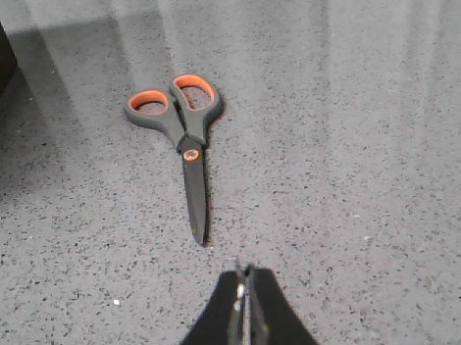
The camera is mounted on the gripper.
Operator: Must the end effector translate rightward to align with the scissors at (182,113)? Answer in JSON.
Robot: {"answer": false}
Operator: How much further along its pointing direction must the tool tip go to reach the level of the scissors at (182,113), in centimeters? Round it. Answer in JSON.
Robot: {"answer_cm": 29}
